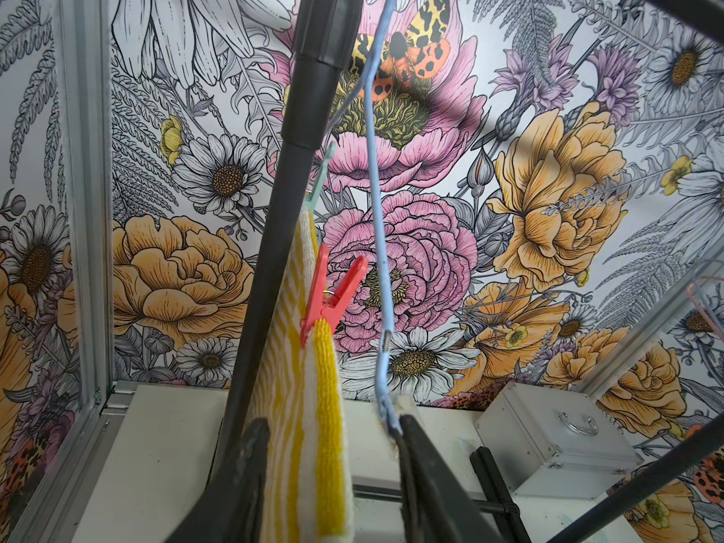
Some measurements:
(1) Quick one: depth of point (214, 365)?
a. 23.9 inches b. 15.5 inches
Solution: a. 23.9 inches
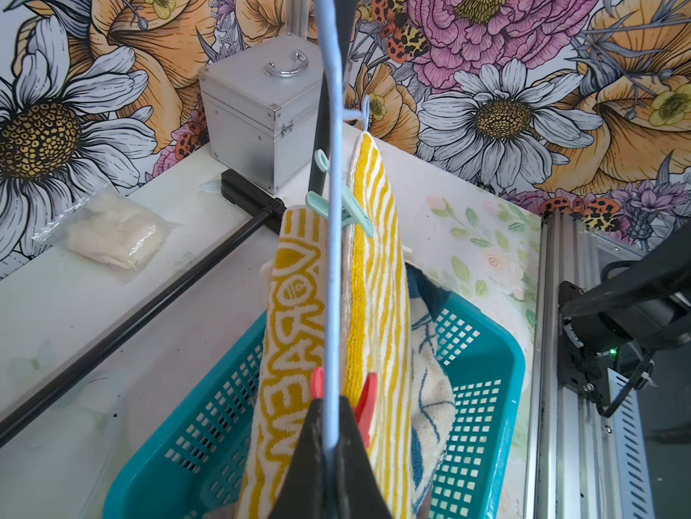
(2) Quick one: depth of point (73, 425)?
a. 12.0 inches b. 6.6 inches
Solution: a. 12.0 inches
